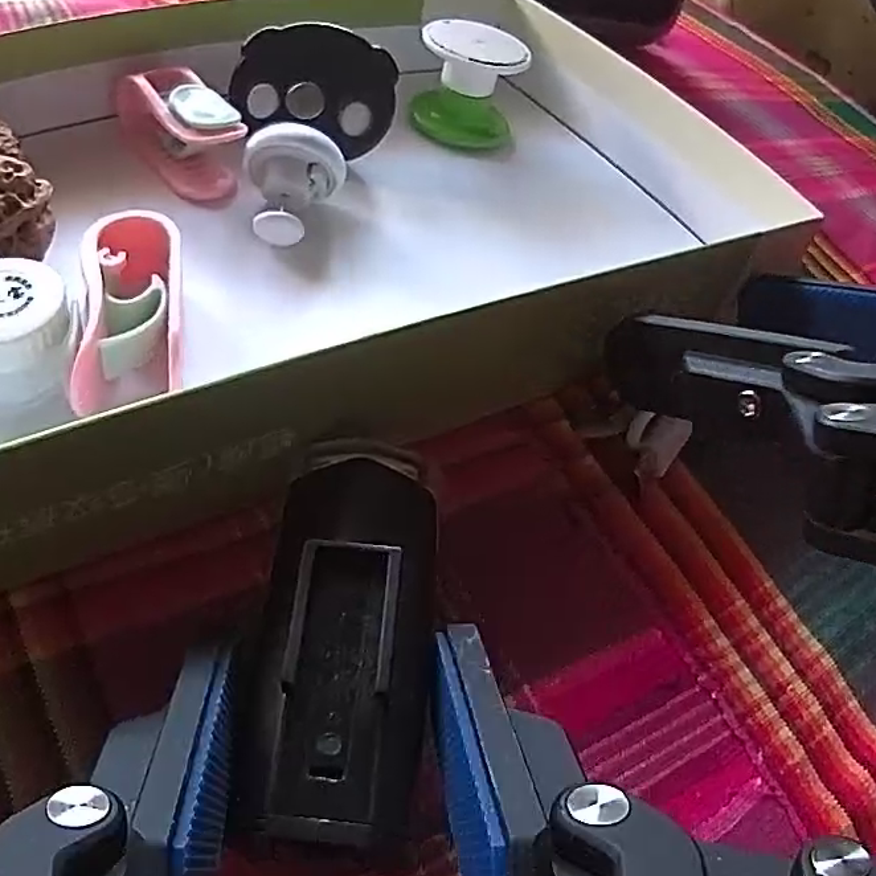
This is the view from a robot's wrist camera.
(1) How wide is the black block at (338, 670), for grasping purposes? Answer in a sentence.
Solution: The estimated width of the black block at (338, 670) is 26 mm.
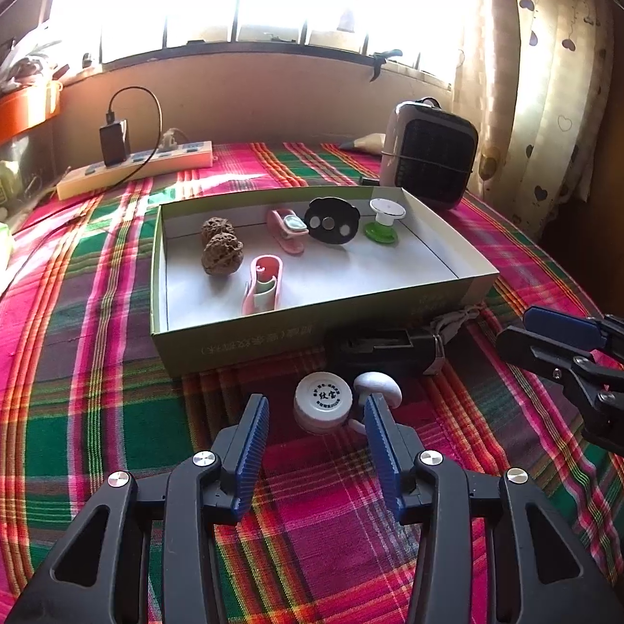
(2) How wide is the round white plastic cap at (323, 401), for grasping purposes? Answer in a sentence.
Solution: The estimated width of the round white plastic cap at (323, 401) is 27 mm.
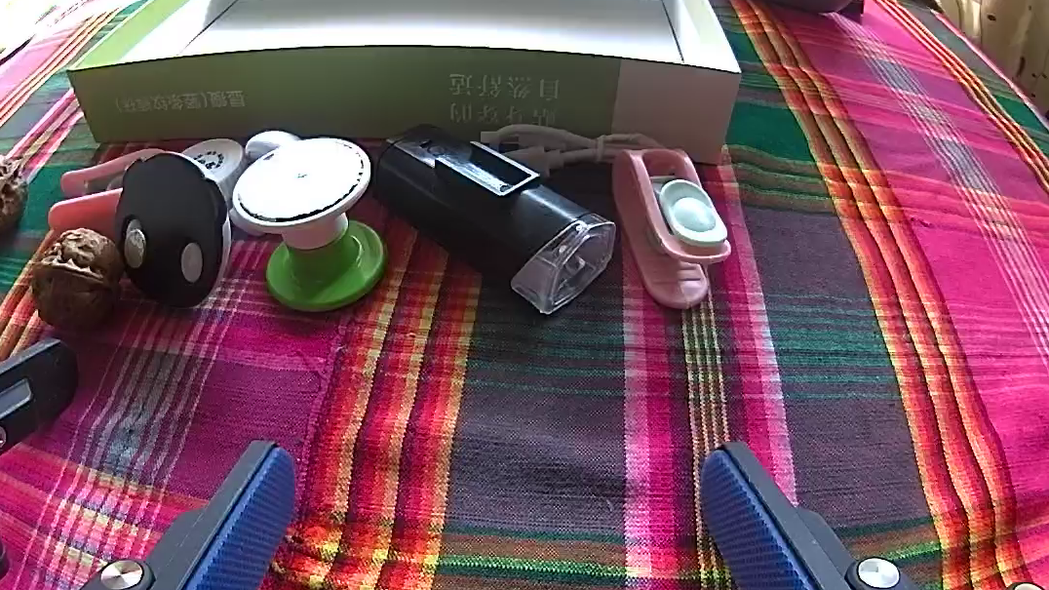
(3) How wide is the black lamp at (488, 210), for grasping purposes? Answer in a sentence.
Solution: The estimated width of the black lamp at (488, 210) is 27 mm.
